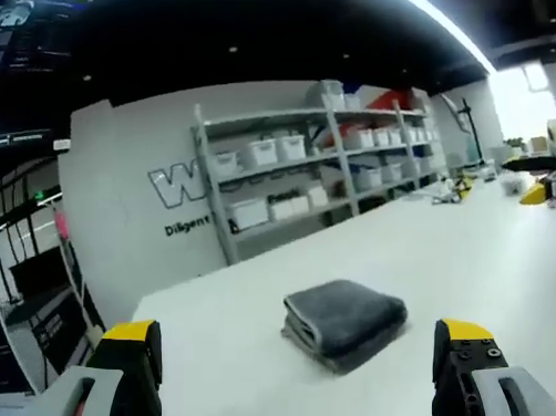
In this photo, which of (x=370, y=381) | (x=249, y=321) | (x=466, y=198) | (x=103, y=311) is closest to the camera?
(x=370, y=381)

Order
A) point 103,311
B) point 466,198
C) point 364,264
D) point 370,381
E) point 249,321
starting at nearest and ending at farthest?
point 370,381, point 249,321, point 364,264, point 466,198, point 103,311

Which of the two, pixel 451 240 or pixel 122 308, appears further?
pixel 122 308

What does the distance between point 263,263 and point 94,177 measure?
9.582ft

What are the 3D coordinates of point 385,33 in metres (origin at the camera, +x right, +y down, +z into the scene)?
(1.677, -2.891, 2.743)

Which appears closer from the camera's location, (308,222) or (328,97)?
(328,97)

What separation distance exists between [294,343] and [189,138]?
3.11 metres

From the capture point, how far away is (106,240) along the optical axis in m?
2.45

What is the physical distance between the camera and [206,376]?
12.79 inches

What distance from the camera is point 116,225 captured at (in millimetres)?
2529

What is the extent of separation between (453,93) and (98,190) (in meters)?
7.72

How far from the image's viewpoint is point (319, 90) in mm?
3143

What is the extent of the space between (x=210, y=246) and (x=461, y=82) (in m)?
6.76

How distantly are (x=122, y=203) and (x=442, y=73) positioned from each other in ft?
22.59

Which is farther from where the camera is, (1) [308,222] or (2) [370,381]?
(1) [308,222]

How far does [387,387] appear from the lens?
0.21 metres

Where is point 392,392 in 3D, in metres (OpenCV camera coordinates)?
(0.141, 0.232, 0.201)

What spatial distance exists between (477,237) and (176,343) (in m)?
0.89

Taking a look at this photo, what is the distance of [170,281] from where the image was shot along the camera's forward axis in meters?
2.75

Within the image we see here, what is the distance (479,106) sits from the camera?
147.56 inches

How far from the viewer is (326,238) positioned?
108.5 cm

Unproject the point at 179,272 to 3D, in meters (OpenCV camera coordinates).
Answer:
(-1.295, 0.827, 2.809)

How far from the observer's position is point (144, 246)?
265.4 centimetres
